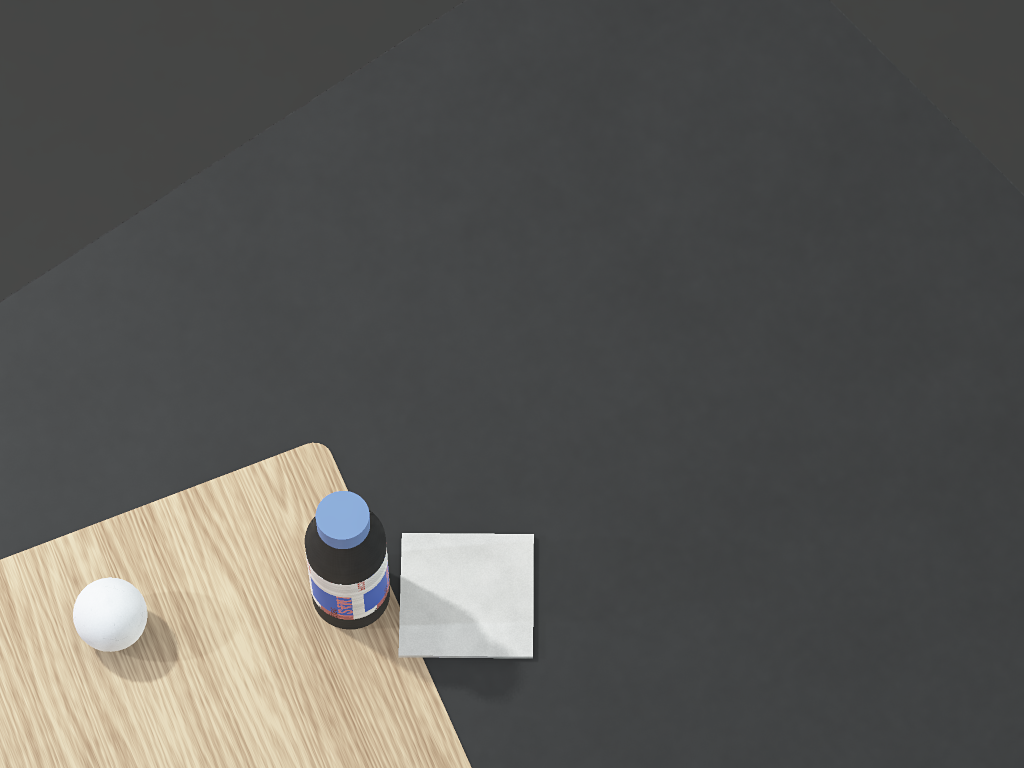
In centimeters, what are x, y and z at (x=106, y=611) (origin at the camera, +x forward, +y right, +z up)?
(176.9, -23.2, -13.0)

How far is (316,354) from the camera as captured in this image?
189.4cm

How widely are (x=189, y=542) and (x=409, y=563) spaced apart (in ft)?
0.433

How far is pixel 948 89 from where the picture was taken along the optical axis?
2909 mm

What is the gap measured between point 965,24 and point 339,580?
138.4 centimetres

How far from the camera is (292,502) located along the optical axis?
1.847 meters

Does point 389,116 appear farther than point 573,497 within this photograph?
Yes

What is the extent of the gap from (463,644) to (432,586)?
4.1 centimetres

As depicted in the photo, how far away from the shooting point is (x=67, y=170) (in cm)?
286.5

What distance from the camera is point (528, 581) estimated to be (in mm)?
1821

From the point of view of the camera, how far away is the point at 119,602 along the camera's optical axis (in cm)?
177.2

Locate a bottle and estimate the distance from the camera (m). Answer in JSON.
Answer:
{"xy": [347, 562], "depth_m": 1.736}

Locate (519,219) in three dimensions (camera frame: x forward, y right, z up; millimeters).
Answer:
(1939, 5, 103)

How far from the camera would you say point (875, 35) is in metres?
2.937

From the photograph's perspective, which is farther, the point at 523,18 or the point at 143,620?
the point at 523,18

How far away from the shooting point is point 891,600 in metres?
1.820

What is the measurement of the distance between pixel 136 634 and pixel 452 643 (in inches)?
7.21
